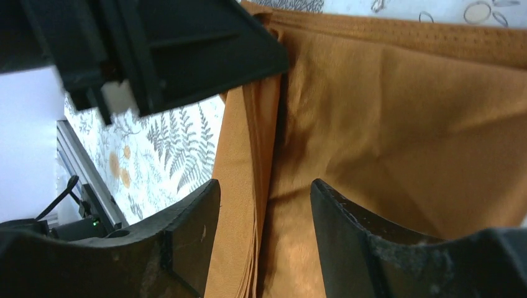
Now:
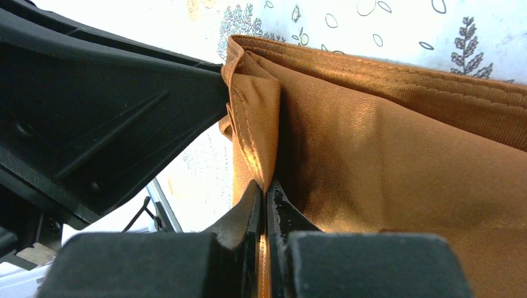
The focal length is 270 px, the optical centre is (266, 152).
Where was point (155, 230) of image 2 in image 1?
[78, 217]
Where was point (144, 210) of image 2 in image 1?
[68, 193]
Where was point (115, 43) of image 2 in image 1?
moved
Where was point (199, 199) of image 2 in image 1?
[166, 185]
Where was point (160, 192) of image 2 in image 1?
[93, 172]
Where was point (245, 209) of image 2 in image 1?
on the gripper
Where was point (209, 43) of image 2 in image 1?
hidden
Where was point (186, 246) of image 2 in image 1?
on the gripper
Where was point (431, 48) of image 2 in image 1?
out of view
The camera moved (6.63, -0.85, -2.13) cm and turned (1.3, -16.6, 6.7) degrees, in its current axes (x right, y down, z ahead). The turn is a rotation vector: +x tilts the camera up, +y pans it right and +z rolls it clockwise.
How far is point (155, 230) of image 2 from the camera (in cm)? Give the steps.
In image 1: (78, 217)
Lens distortion: small
With the camera's turn undone = (78, 217) rotated by (-1.3, 16.6, -6.7) degrees = (184, 229)
Parallax in x = 184 - 155 = 29 px
Pixels from centre = 184 - 266 = -82 px
Depth = (focal length × move right - pixels from centre × move ahead) / parallax = (270 × 6.63 - (-82) × (-2.13)) / 29 = (1790.1 - 174.66) / 29 = 1615.44 / 29 = 55.7 cm
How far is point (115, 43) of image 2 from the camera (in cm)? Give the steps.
In image 1: it moved, so can't triangulate
Depth ≈ 10.5 cm
